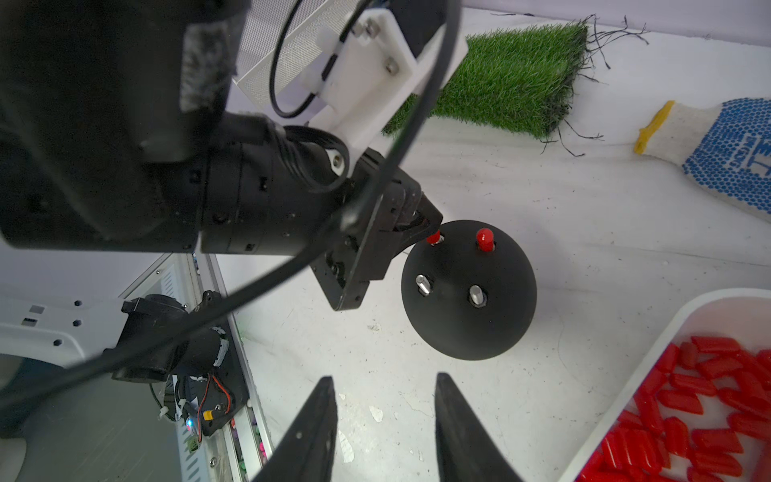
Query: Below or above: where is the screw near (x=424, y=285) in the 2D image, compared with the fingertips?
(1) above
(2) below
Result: 1
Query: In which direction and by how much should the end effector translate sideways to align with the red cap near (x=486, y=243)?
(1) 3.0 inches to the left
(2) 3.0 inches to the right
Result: 2
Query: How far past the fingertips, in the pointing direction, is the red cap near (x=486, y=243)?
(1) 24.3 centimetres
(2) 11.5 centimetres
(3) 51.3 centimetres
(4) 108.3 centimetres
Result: 2
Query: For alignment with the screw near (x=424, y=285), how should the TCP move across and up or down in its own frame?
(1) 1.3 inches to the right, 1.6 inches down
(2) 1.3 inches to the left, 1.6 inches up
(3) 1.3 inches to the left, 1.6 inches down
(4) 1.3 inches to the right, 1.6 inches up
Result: 1
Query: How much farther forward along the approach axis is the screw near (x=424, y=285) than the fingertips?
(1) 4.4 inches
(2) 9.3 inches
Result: 1
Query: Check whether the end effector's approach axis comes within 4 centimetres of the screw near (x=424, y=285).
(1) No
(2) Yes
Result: 1
